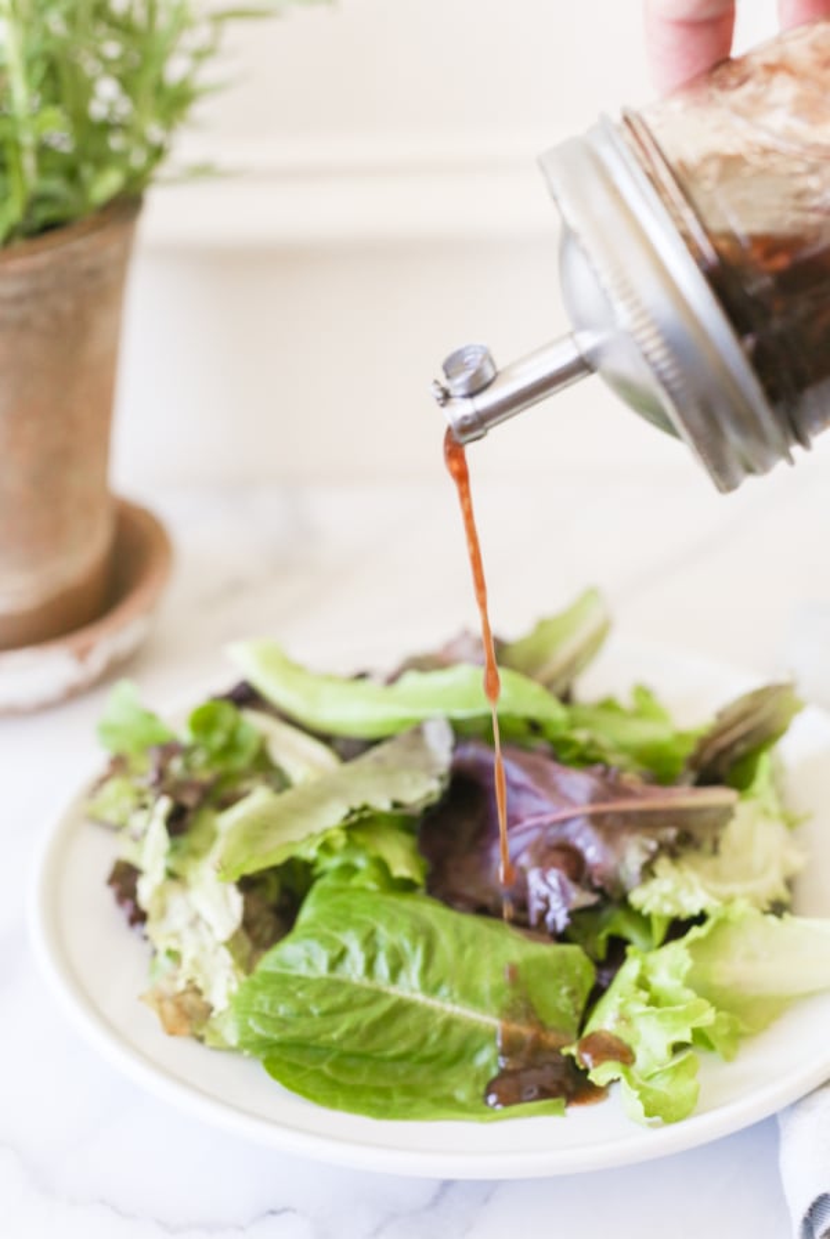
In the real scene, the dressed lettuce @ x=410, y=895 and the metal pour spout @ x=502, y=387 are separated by 15cm, point to point.
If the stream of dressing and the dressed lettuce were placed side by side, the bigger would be the dressed lettuce.
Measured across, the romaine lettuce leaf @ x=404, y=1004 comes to 5cm.
